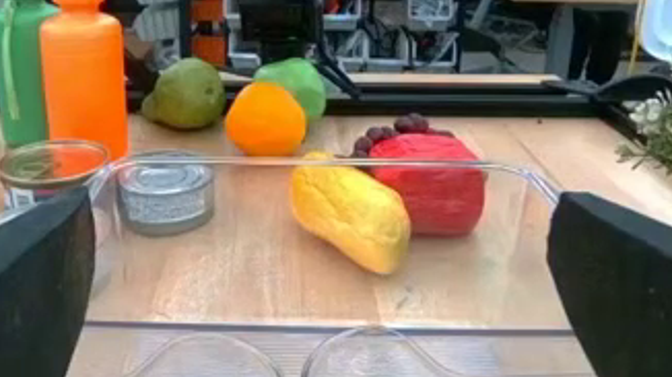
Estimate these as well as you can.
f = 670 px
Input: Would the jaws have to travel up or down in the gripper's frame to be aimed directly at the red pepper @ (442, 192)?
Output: down
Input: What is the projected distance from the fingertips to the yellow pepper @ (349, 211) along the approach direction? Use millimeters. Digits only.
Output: 301
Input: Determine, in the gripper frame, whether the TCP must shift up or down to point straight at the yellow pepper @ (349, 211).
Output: down
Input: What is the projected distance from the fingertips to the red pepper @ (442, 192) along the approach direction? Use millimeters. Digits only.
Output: 327
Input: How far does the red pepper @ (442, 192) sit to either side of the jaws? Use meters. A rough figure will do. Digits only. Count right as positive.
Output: +0.12
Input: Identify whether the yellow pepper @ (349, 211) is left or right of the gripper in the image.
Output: right
